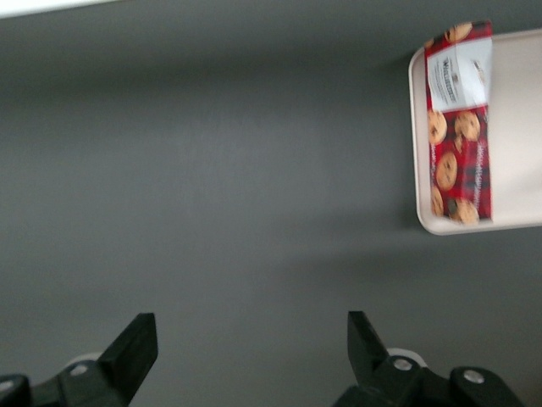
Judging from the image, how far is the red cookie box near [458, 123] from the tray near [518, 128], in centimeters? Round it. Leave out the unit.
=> 13
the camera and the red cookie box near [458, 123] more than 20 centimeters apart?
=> Yes.
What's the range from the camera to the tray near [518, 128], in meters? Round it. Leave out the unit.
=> 0.46
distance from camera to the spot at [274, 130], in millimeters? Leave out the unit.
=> 486
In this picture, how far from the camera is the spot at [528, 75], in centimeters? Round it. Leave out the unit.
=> 46
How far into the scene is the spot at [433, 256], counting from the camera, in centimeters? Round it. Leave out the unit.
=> 50
